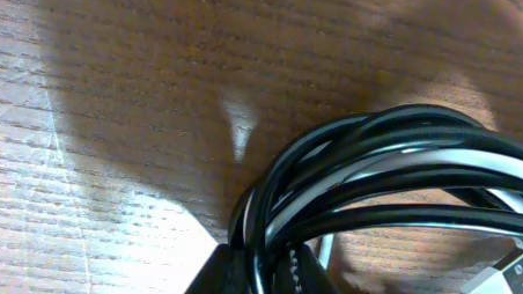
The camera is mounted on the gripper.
Would a line sliding down from the top of the photo reach the white plug seen at (498,289) before the coil seen at (411,171)?
no
If the white plug seen at (498,289) started tipping sideways toward the coil seen at (411,171), which side of the white plug seen at (498,289), right or left as the camera sees it, would need a brace?
left
After rotating this photo by 180 degrees, is the white plug seen at (498,289) to the left or right of the coil seen at (411,171)?
left
